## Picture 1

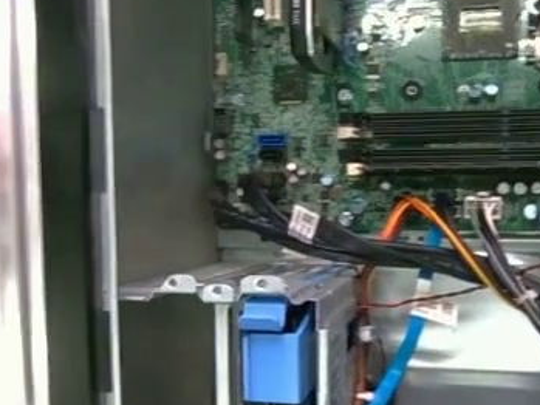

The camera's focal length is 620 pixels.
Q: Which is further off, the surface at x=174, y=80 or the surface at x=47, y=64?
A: The surface at x=174, y=80.
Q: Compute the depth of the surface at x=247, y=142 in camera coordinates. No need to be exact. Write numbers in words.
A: Thirty-eight centimetres.
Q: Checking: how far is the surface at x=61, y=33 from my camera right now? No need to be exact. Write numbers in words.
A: Twenty-four centimetres.
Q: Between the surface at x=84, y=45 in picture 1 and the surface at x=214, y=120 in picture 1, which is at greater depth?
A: The surface at x=214, y=120 in picture 1.
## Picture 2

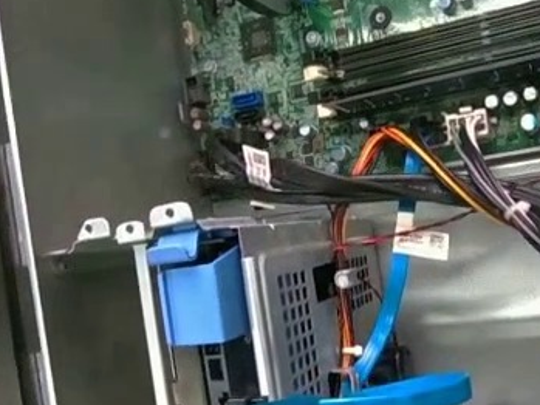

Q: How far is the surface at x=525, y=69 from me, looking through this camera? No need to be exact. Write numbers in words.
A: Twenty-seven centimetres.
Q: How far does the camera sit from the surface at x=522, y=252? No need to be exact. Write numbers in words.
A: Thirty-one centimetres.
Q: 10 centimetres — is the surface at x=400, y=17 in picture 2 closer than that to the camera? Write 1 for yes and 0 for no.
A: 0
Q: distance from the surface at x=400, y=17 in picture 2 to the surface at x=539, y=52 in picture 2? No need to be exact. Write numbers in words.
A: Seven centimetres.
